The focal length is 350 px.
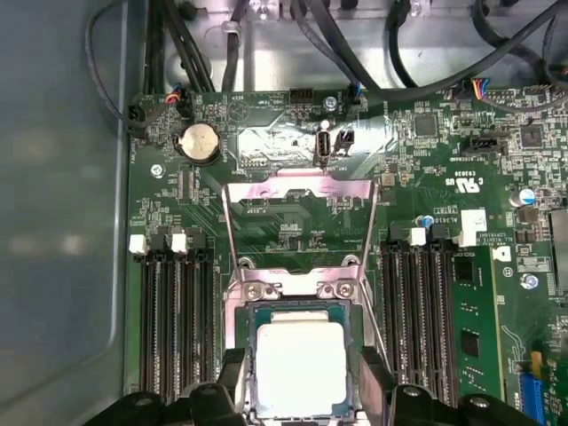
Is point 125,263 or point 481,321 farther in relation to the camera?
point 125,263

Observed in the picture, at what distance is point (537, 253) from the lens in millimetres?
184

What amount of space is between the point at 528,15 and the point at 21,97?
27.2cm

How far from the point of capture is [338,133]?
185 mm

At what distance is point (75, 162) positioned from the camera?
14.7 centimetres

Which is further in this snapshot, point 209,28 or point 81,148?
point 209,28

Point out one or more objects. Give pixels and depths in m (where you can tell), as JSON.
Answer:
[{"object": "cpu cover", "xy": [299, 188]}, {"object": "coin battery", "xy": [197, 141], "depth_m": 0.186}]

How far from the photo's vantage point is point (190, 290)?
7.12 inches

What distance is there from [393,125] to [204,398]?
161mm

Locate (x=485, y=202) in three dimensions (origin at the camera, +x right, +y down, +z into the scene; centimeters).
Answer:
(10.9, -0.7, 18.7)

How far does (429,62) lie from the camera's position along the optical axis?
0.210m

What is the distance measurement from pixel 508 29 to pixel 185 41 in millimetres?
197

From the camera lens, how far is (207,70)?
21.3 centimetres

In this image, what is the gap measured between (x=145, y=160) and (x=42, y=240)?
3.06 inches

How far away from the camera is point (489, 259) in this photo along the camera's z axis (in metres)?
0.152

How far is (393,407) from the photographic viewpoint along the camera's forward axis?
97 mm

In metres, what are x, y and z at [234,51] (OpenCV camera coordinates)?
(-0.029, -0.101, 0.214)
